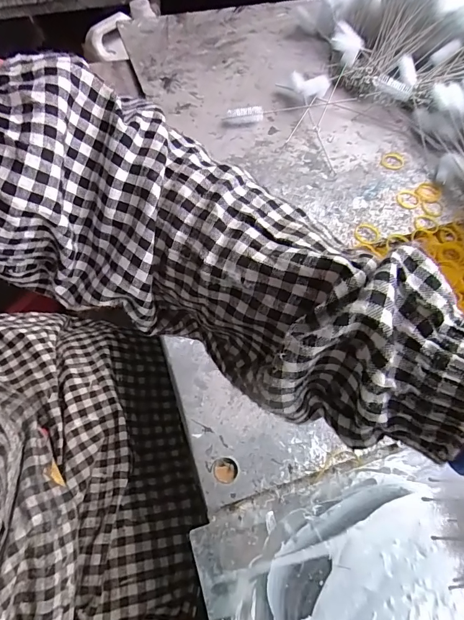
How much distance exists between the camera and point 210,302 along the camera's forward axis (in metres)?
0.20

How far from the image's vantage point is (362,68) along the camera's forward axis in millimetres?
552

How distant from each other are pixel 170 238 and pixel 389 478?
27.4 centimetres

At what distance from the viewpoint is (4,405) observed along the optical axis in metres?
0.35

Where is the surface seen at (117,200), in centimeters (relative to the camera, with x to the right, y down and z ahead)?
(-5.8, -5.6, 19.8)

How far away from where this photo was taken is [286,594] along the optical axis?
0.29 m

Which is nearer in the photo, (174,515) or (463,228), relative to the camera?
(174,515)

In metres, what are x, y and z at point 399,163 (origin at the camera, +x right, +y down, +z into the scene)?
(0.218, -0.191, 0.506)

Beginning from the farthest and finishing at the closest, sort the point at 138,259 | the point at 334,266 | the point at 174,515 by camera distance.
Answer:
the point at 174,515 > the point at 138,259 > the point at 334,266

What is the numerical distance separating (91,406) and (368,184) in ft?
1.39

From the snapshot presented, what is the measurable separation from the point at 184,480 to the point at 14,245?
318 millimetres

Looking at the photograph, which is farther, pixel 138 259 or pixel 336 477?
pixel 336 477

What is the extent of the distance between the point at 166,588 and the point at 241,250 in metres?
0.34

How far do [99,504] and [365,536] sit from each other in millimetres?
245

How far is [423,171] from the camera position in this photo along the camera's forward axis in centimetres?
49.9

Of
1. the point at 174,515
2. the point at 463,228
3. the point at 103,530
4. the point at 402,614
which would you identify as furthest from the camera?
the point at 463,228

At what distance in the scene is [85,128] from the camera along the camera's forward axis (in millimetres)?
196

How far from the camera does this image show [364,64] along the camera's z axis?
55.3cm

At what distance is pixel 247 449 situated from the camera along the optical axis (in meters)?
0.34

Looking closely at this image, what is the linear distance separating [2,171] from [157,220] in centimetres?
7.1

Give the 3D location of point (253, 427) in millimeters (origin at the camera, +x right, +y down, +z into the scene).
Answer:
(19, 105, 346)

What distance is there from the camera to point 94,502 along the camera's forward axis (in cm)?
38.2

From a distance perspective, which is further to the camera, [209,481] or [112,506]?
[112,506]
